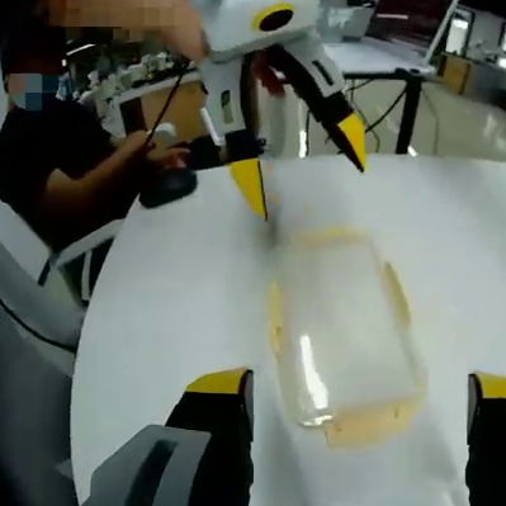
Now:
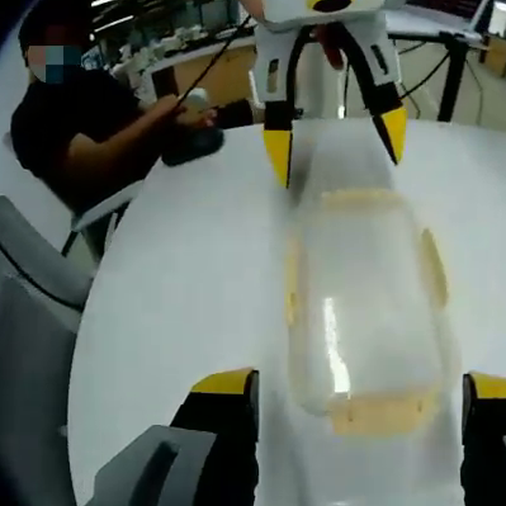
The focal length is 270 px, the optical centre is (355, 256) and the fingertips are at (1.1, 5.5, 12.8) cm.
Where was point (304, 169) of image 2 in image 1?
[276, 208]
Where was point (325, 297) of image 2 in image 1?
[304, 327]
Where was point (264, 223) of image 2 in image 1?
[241, 264]
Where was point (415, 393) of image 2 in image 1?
[391, 403]
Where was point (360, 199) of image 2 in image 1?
[329, 236]
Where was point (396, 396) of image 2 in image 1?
[376, 407]
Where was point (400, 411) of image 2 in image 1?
[380, 419]
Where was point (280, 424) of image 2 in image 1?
[279, 439]
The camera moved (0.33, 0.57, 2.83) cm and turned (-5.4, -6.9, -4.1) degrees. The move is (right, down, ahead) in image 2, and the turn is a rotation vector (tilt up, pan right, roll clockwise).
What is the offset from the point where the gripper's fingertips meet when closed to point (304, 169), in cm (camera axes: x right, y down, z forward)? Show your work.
Match in image 1: (276, 208)
Lens distortion: too large to triangulate
Estimated depth ≈ 28.1 cm
Right of the camera ≈ -5.5 cm
Down from the camera ≈ -9.6 cm
Offset = (right, down, depth) − fingertips = (-5.5, -9.6, 28.1) − (1.1, 5.5, 12.8) = (-6.6, -15.1, 15.3) cm
Between the fingers? no
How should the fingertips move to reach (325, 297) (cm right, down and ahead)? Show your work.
Match in image 1: (304, 327)
Lens distortion: small
With the camera's turn undone = (304, 327) rotated by (5.4, 6.9, 4.1) degrees = (334, 297)
Disparity in x = 334 − 325 = 9 px, too small to triangulate
Estimated depth ≈ 19.3 cm
Right of the camera = (x − centre x) × depth ÷ focal length = (325 − 355) × 19.3 ÷ 270 = -2.1 cm
Down from the camera = (y − centre y) × depth ÷ focal length = (297 − 256) × 19.3 ÷ 270 = 2.9 cm
Offset = (right, down, depth) − fingertips = (-2.1, 2.9, 19.3) − (1.1, 5.5, 12.8) = (-3.2, -2.6, 6.5) cm
Between the fingers? no
